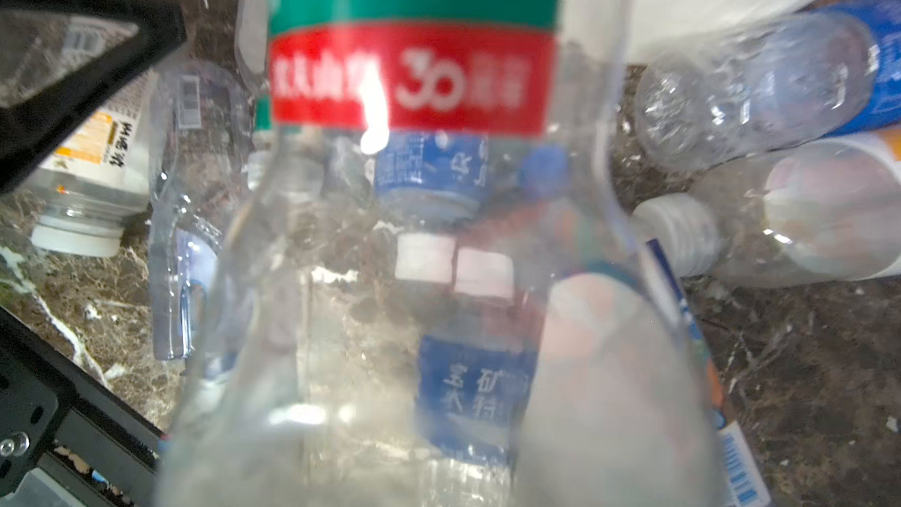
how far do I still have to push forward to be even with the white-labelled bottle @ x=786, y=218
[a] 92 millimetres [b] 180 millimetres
[a] 92 millimetres
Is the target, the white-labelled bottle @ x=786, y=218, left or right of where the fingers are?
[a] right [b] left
[a] right
